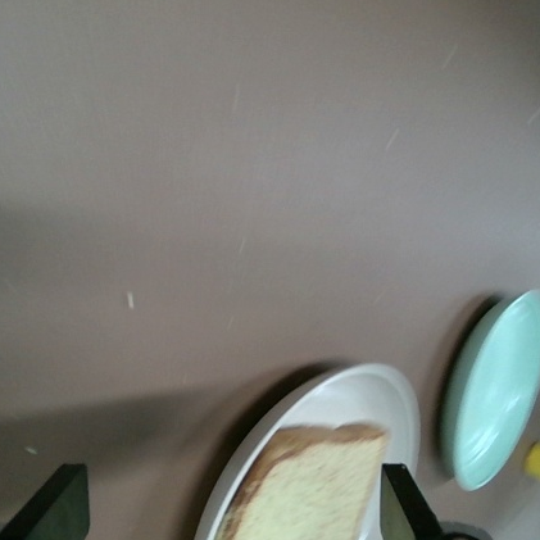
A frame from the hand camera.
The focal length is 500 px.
Prompt: Please give the horizontal and the vertical move that line up the jaws with the slice at pixel (290, 527).
(A) right: 2.3 cm, down: 8.5 cm
(B) left: 2.3 cm, down: 8.5 cm
(C) left: 2.3 cm, up: 8.5 cm
(D) right: 2.3 cm, up: 8.5 cm
Response: (A) right: 2.3 cm, down: 8.5 cm

Prompt: Is the gripper going to be short of the slice at pixel (290, 527) even after moving 8 cm in the direction it points?
(A) Yes
(B) No
Response: (A) Yes

Prompt: is the gripper right of the plate at pixel (495, 382)
(A) No
(B) Yes
Response: (A) No

